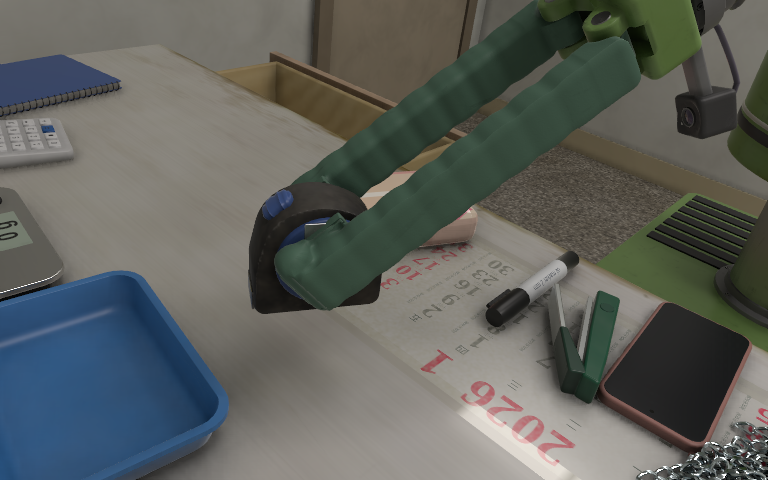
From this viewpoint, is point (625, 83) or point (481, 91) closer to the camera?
point (625, 83)

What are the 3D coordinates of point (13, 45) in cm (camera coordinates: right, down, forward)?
(-94.5, -49.6, 154.4)

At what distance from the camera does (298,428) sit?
39.6 cm

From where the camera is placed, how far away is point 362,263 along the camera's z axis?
300 mm

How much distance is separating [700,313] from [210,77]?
0.865 metres

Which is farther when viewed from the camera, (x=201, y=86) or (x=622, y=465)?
(x=201, y=86)

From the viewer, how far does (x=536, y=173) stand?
102.78 inches

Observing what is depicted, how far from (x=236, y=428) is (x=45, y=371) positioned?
139 millimetres

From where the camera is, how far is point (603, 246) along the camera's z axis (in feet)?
7.055

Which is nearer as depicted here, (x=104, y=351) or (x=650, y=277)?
(x=104, y=351)

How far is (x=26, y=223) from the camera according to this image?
20.65 inches

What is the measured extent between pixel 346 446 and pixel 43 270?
10.98 inches

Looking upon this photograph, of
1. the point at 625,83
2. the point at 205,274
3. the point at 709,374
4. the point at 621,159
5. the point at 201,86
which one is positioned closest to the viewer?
the point at 625,83

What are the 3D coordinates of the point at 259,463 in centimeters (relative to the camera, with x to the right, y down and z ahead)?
(-7.6, 13.7, 37.0)

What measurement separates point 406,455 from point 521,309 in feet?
0.598

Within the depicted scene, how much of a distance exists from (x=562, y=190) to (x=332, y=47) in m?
1.089

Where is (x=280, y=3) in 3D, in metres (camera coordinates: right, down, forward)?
(-0.355, -0.812, 2.078)

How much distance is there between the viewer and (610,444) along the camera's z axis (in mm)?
414

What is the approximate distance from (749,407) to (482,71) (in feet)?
1.107

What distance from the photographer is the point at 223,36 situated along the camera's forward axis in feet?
6.476

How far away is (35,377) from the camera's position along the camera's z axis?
1.326 ft

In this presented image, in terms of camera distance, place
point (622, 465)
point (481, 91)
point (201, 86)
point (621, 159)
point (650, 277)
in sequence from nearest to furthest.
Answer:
point (481, 91) → point (622, 465) → point (201, 86) → point (650, 277) → point (621, 159)

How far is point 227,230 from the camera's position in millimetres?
583
